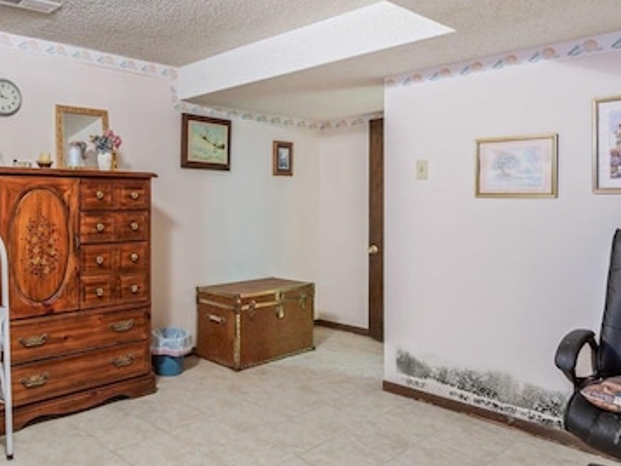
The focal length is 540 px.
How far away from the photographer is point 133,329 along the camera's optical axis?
133 inches

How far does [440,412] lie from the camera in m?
3.50

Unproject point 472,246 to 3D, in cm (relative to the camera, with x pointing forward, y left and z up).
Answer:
(346, -93, -7)

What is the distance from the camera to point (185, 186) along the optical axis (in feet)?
14.2

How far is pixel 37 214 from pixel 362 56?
81.0 inches

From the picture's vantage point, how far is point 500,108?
10.9 ft

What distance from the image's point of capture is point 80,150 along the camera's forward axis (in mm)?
3406

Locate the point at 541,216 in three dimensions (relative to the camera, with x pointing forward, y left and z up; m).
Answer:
(3.21, -1.22, 0.10)

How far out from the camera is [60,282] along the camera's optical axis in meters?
2.96

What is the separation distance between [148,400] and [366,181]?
2944mm

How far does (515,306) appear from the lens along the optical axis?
331 cm

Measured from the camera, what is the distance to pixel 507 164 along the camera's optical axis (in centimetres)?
330

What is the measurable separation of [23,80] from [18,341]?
1686 mm

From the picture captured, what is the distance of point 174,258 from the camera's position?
4259 mm

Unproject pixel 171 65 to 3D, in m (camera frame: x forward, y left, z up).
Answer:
(4.11, 1.11, 1.33)

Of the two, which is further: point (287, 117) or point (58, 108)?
point (287, 117)

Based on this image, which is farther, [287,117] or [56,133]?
[287,117]

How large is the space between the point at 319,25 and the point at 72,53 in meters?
1.70

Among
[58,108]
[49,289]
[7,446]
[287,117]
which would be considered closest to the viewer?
[7,446]

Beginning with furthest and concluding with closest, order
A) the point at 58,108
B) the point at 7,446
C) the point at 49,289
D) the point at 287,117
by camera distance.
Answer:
the point at 287,117 → the point at 58,108 → the point at 49,289 → the point at 7,446

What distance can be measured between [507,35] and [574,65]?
43cm

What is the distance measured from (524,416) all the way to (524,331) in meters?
0.47
